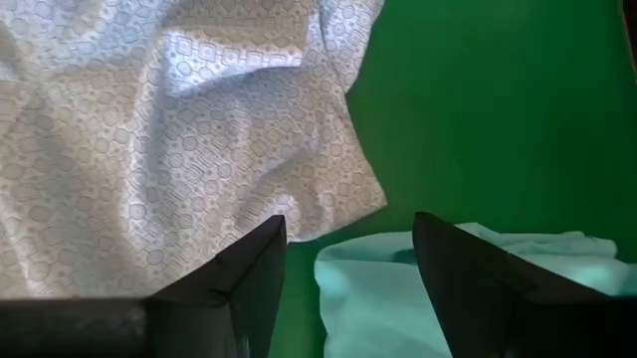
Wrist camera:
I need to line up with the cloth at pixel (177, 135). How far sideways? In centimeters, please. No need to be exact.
9 cm to the left

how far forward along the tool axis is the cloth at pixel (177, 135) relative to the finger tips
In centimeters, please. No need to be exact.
8 cm

